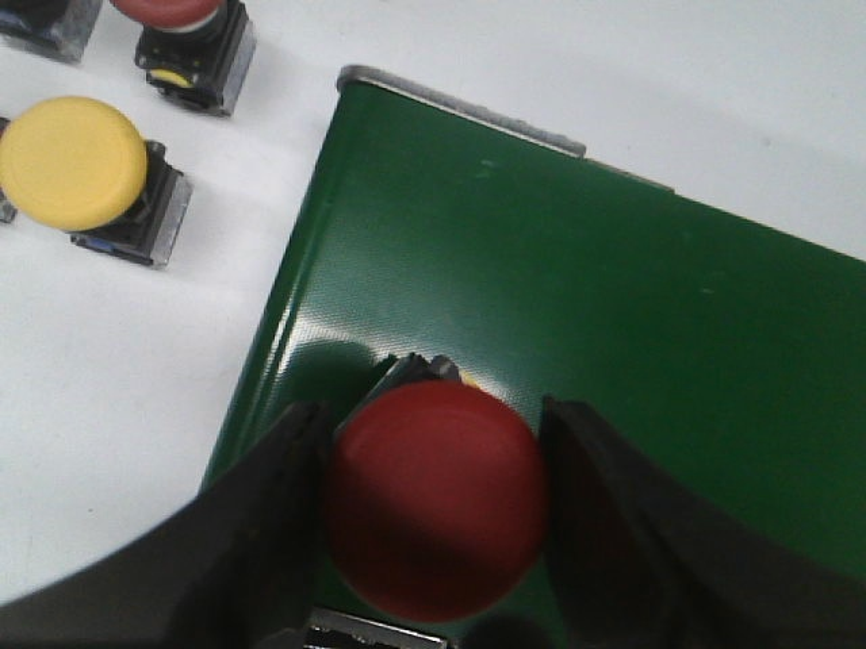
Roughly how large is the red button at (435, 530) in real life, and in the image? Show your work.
Physical span ≈ 3.8 cm
Opposite edges: (435, 381), (435, 621)
Span in pixels = 621 - 381 = 240 px
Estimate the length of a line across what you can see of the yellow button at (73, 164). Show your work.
Physical span ≈ 3.7 cm
Opposite edges: (73, 98), (73, 230)
Span in pixels = 230 - 98 = 132 px
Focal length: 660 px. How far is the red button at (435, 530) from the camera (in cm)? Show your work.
Depth = focal length * physical span / span in pixels = 660 * 3.8 / 240 = 10.4 cm
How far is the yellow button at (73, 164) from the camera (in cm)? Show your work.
Depth = focal length * physical span / span in pixels = 660 * 3.7 / 132 = 18.5 cm
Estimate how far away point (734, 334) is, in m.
0.213
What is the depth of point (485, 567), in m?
0.107
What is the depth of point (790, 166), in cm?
30.3
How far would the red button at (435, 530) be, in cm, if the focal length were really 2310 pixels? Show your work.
Depth = focal length * physical span / span in pixels = 2310 * 3.8 / 240 = 36.6 cm
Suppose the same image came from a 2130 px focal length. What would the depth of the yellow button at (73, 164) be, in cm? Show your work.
Depth = focal length * physical span / span in pixels = 2130 * 3.7 / 132 = 59.7 cm
